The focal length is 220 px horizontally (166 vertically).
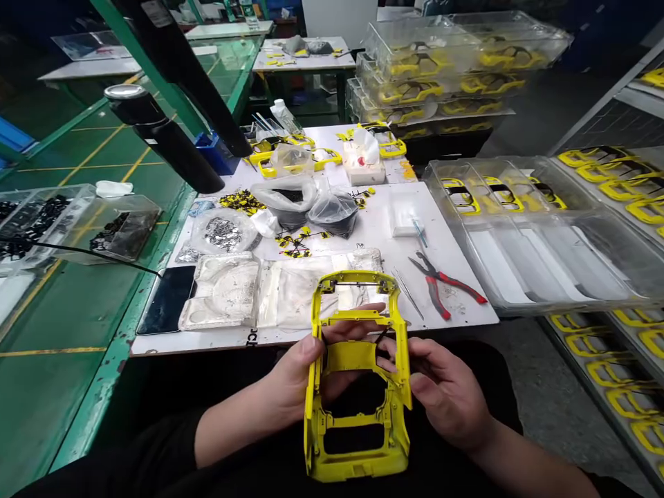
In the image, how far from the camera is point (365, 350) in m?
0.253

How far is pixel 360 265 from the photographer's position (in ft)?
1.361

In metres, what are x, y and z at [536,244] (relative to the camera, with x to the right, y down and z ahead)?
(0.579, -0.018, 0.582)

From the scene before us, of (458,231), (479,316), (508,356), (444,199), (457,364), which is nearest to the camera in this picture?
(457,364)

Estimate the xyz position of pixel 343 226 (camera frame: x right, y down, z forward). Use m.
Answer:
(0.026, -0.062, 0.462)

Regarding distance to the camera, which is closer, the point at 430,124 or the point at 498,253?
the point at 498,253

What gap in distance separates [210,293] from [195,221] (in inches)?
9.40

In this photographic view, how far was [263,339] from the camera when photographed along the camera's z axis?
0.363m

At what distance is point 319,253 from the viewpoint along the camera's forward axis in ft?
1.486

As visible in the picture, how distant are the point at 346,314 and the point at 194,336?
0.992ft

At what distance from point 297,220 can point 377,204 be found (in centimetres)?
20.2

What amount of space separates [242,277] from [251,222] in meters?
0.163

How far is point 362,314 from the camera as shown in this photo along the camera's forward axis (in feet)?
0.784

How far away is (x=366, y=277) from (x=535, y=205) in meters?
0.738

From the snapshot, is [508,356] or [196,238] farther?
[508,356]

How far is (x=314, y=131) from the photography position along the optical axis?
104.94 inches

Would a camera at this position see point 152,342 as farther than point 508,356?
No

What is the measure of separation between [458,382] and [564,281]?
55.6cm

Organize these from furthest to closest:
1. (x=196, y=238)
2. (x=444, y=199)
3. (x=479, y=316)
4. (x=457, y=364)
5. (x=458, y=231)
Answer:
(x=444, y=199) > (x=458, y=231) > (x=196, y=238) > (x=479, y=316) > (x=457, y=364)

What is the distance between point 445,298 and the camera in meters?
0.379

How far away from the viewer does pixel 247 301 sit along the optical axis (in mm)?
369

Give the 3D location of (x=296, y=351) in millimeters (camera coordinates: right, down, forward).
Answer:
(-31, 120, 193)

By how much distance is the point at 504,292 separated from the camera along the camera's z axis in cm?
51.6
